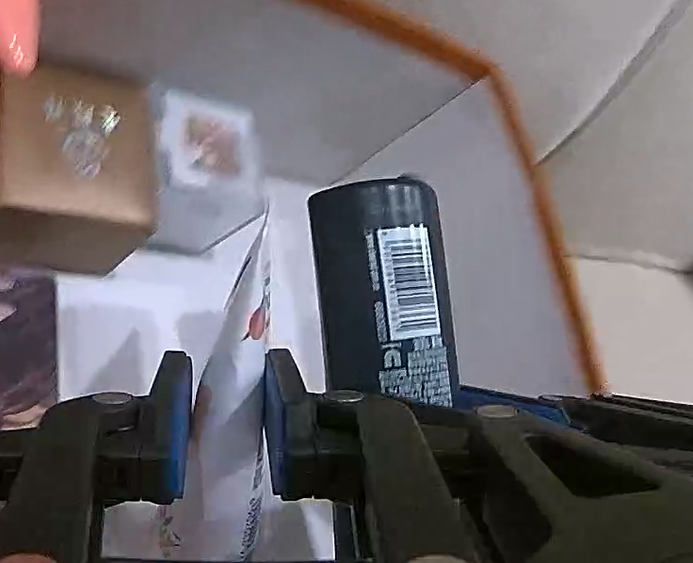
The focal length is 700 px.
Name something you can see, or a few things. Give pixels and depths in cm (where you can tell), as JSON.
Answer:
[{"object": "small white carton", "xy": [207, 156], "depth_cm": 23.3}, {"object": "brown carton", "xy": [77, 159], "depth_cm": 19.7}, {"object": "flat white lotion tube", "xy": [245, 314]}, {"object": "can", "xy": [388, 286], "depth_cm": 16.4}]

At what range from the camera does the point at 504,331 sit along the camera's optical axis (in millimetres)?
275

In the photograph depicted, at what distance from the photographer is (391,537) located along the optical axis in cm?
6.9

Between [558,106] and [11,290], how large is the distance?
0.301 metres

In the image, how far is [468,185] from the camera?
0.289 meters

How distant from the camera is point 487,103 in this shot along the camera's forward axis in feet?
0.916

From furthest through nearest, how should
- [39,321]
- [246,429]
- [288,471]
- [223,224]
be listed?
[223,224]
[39,321]
[246,429]
[288,471]

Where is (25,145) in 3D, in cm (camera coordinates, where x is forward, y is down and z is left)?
(18.5, -3.9, 9.3)

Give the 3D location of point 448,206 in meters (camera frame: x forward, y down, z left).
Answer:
(0.295, -0.031, -0.044)

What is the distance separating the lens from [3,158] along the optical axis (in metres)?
0.179

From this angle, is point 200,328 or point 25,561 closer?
point 25,561

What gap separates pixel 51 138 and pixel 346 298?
103 mm

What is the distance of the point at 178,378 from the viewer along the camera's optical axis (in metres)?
0.115

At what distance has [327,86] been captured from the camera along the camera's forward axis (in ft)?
0.838

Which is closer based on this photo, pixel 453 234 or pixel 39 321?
pixel 39 321

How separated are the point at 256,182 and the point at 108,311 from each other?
0.228 feet

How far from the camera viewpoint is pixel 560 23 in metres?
0.314

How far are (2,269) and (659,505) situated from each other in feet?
0.592
